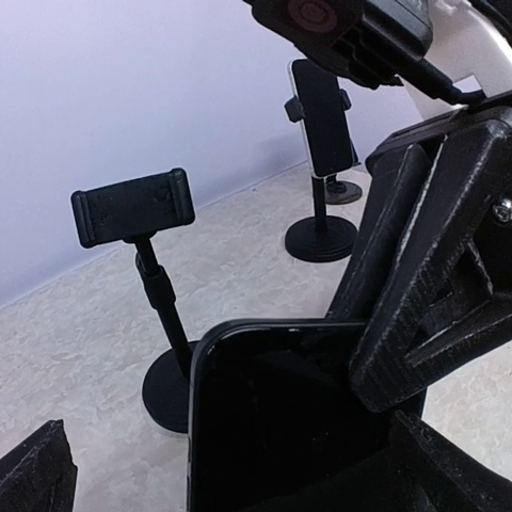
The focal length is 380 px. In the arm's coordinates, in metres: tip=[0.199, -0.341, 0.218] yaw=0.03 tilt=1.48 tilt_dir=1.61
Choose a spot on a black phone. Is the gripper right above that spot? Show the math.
Black phone: pixel (280, 424)
Where the gripper would land: (229, 442)
Gap right in the image ≈ 0.014 m
Gap up in the image ≈ -0.003 m
Image right, in the arm's axes = (cos(yaw), sin(yaw)) = (cos(0.03), sin(0.03)) = (1.000, 0.030)
Image up, in the arm's axes = (-sin(yaw), cos(yaw)) = (-0.030, 1.000)
Move = gap right × image right + gap up × image up = 0.014 × (1.000, 0.030) + (-0.003) × (-0.030, 1.000) = (0.014, -0.003) m
Target = tip + move = (0.199, -0.341) + (0.014, -0.003) = (0.213, -0.344) m
Distance to move = √(0.014² + (-0.003)²) = 0.014 m
Lined up (within 0.02 m)? 0.014 < 0.02, so yes
